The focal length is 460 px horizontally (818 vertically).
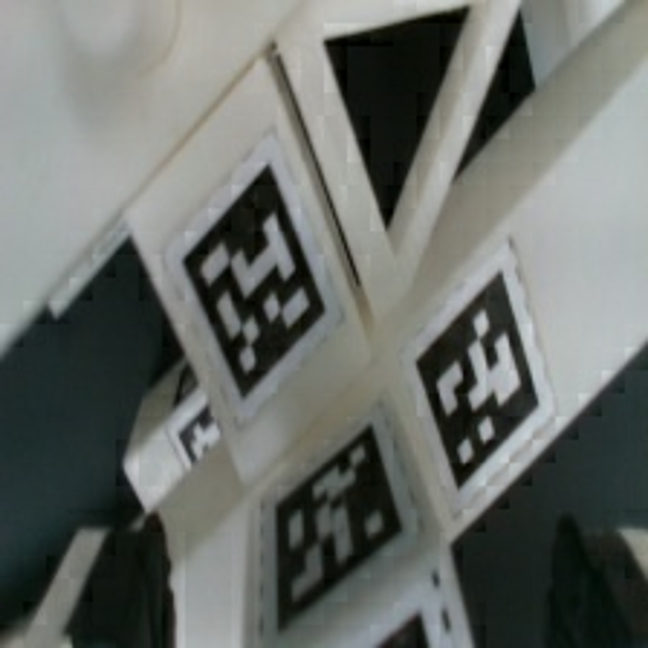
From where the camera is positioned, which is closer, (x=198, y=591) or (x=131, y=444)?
(x=198, y=591)

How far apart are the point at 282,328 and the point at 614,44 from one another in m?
0.07

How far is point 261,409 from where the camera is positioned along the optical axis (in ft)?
0.29

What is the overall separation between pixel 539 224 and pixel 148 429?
0.422 feet

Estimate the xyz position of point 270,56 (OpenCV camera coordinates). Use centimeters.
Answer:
(-1.0, -2.6, 8.0)

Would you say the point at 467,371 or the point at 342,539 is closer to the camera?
the point at 342,539

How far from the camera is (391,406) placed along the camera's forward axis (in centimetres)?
8.6

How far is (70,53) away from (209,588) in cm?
6.2

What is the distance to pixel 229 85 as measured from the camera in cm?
7.8

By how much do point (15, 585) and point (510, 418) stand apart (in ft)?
0.66

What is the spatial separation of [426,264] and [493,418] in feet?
0.07

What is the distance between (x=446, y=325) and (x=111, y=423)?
0.471 ft

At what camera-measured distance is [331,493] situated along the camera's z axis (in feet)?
0.26

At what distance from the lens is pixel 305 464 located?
8.8 cm

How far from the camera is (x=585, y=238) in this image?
0.295 feet

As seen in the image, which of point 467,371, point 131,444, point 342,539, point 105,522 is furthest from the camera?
point 105,522

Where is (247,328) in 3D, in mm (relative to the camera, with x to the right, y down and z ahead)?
(-15, 1, 86)

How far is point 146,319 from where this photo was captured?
0.18 meters

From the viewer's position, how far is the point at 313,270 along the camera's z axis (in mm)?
86

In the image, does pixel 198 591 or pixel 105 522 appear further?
pixel 105 522

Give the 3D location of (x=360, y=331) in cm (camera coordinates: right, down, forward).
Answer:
(0.6, 0.1, 8.9)

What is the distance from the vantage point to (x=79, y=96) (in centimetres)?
7.6

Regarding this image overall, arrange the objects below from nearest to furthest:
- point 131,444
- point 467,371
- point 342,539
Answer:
point 342,539, point 467,371, point 131,444
